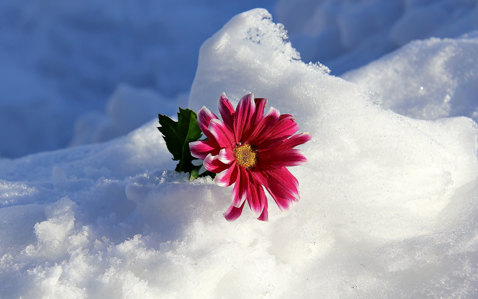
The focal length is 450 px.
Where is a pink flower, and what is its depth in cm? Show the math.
Position in the image: (251, 153)
Opposite edges: (220, 97), (283, 210)
Span in pixels = sqrt((283 - 220)^2 + (210 - 97)^2) = 129 px
True span ≈ 6.9 cm
Distance = focal length * true span / span in pixels = 450 * 6.9 / 129 = 24.1 cm
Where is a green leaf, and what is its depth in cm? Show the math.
Position in the image: (180, 137)
Opposite edges: (179, 107), (185, 172)
Span in pixels = sqrt((185 - 179)^2 + (172 - 107)^2) = 65 px
True span ≈ 3.8 cm
Distance = focal length * true span / span in pixels = 450 * 3.8 / 65 = 26.3 cm
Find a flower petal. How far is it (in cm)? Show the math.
Position in the image: (289, 142)
Opposite edges: (257, 151), (311, 135)
Span in pixels = sqrt((311 - 257)^2 + (151 - 135)^2) = 56 px
True span ≈ 3.1 cm
Distance = focal length * true span / span in pixels = 450 * 3.1 / 56 = 24.9 cm
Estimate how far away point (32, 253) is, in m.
0.24
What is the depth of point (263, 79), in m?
0.31
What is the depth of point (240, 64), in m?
0.32
